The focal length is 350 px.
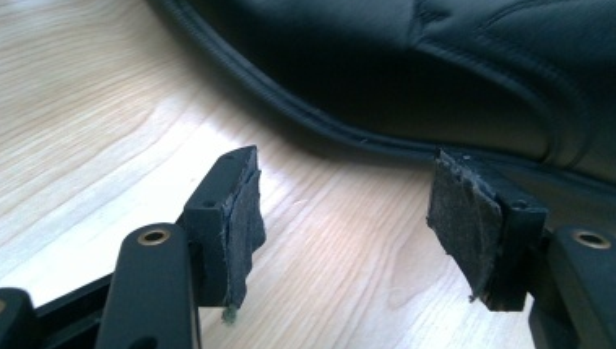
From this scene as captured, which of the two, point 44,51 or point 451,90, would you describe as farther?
point 44,51

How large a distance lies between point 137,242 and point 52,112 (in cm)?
10.4

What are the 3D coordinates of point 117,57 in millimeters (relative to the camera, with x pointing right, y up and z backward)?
(-84, 52, -155)

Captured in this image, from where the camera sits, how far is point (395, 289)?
15.0cm

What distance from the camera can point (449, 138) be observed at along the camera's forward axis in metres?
0.129

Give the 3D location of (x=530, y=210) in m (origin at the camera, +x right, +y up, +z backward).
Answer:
(0.044, -0.007, -0.068)

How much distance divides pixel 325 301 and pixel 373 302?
2.0 cm

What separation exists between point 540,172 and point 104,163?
0.529 feet

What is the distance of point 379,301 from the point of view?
146mm

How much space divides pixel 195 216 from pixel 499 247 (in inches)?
2.48

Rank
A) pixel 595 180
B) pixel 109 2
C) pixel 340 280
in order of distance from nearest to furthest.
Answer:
pixel 595 180
pixel 340 280
pixel 109 2

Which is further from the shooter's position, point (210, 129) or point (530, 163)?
point (210, 129)

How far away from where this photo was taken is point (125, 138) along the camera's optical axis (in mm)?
142

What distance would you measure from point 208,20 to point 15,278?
11.7 cm

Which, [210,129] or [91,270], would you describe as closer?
[91,270]

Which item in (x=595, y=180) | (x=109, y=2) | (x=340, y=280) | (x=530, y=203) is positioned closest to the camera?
(x=530, y=203)

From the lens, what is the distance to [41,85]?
141mm

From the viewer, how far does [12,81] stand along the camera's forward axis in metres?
0.138

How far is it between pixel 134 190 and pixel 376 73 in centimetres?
10.1

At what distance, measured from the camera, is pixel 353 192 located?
163 millimetres

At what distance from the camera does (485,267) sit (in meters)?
0.077

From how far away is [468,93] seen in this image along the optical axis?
0.116 m

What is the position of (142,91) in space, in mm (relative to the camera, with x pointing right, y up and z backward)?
(-72, 36, -152)
